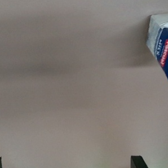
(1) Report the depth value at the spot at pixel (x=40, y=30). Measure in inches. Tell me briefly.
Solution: Relative to the camera, the spot at pixel (x=40, y=30) sits at a depth of 19.9 inches.
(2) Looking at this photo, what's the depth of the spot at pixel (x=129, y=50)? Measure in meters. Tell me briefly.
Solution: The spot at pixel (x=129, y=50) has a depth from the camera of 0.523 meters.
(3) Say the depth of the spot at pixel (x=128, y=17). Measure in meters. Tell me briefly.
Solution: The distance from the camera to the spot at pixel (x=128, y=17) is 0.491 meters.
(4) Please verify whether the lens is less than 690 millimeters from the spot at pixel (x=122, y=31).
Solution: Yes
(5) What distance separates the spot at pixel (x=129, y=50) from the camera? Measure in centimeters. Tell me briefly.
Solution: From where the picture was taken, the spot at pixel (x=129, y=50) is about 52.2 centimeters away.
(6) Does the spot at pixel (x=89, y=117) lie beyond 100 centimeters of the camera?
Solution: No
